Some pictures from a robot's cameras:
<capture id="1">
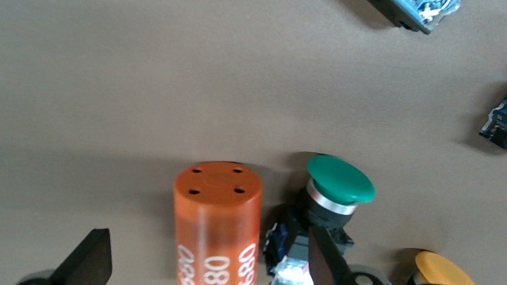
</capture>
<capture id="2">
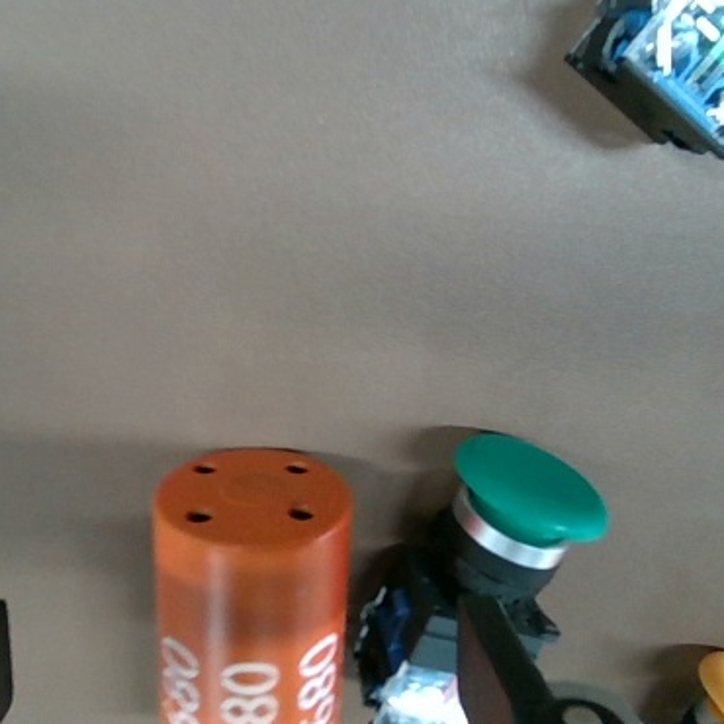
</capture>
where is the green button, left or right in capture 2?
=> right
